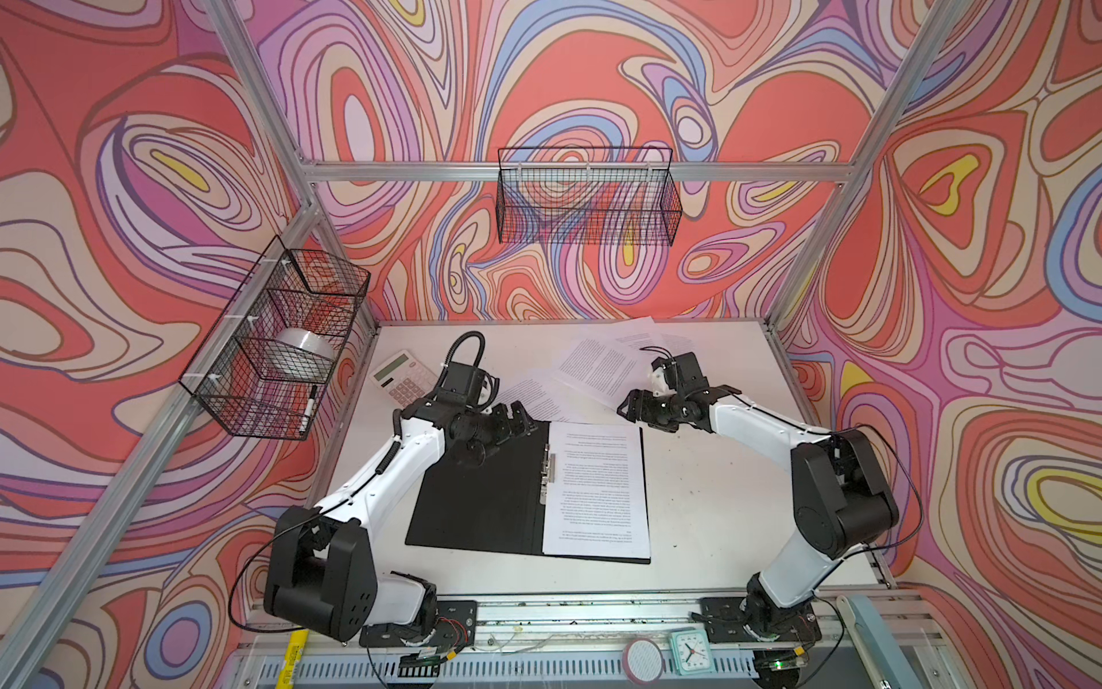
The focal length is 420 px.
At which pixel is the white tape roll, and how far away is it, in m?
(316, 343), 0.751 m
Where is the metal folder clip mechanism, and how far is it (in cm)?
(549, 472), 92.1 cm
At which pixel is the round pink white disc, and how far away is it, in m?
(643, 660), 0.680 m
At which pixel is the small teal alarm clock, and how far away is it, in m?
(693, 653), 0.704 m
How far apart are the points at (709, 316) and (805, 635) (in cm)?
82.8
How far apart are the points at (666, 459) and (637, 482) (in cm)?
9.1
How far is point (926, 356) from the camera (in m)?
0.760
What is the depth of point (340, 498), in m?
0.456
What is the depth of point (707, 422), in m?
0.686
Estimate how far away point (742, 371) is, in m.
1.134
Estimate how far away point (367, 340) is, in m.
1.247
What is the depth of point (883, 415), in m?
0.859
